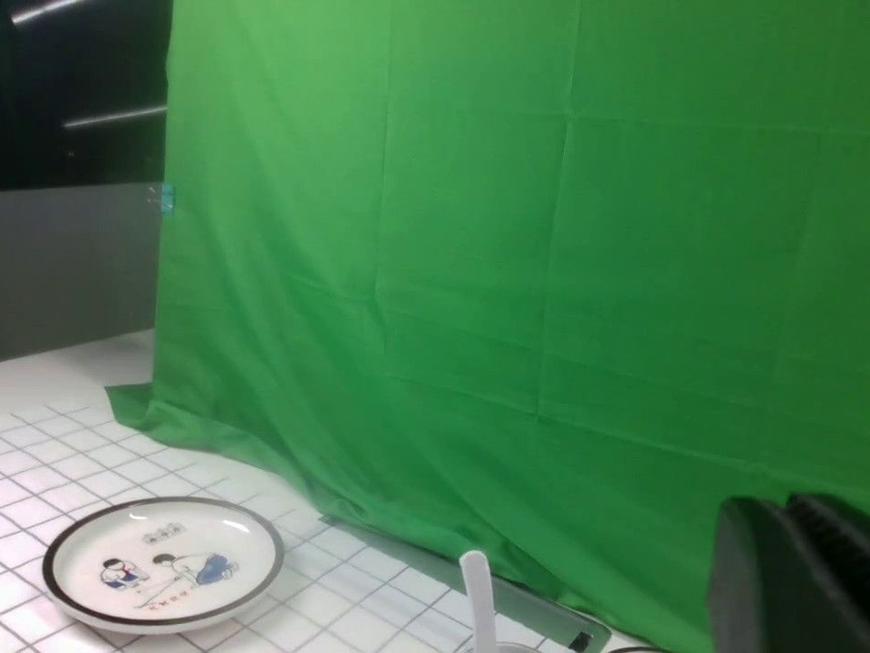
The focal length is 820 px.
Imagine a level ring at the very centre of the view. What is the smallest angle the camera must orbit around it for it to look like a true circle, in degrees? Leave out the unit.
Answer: 73
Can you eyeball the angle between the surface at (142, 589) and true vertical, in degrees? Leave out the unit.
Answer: 89
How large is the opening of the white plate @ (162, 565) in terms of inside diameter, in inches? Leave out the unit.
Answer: 7.0
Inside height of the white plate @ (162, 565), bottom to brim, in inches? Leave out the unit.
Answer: 0.6
